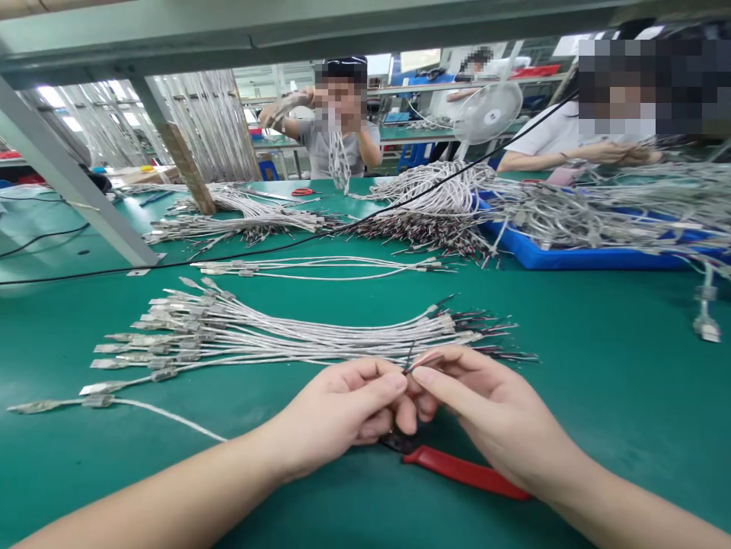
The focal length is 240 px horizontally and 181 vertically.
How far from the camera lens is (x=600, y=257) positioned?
0.518m

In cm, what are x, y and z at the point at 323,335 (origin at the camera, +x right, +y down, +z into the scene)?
(-6.1, 11.3, 33.1)

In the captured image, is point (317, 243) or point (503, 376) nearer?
point (503, 376)

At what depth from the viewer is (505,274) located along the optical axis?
20.59 inches

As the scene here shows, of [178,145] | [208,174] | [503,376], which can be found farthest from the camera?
[208,174]

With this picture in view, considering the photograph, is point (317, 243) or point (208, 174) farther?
point (208, 174)

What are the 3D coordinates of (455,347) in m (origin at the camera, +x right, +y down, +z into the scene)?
(0.074, 0.084, 0.230)

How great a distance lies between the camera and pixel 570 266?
523mm

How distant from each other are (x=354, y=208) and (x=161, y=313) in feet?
2.200

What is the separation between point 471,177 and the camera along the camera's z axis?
730mm

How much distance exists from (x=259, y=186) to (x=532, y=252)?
215.6cm

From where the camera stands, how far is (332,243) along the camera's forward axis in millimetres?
551

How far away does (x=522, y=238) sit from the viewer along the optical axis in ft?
1.735

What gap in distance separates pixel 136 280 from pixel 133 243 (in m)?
0.101

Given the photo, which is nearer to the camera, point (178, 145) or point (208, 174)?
point (178, 145)

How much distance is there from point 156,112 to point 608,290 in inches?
42.46

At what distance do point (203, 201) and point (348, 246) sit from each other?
0.527 metres

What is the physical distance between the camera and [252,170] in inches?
67.94

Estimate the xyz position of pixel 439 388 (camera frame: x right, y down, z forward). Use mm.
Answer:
(53, 115, 198)

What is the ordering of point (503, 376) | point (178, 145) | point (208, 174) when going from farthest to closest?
point (208, 174)
point (178, 145)
point (503, 376)

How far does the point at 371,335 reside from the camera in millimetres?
336

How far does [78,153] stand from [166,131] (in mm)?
2034

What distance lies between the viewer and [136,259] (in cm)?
41.9
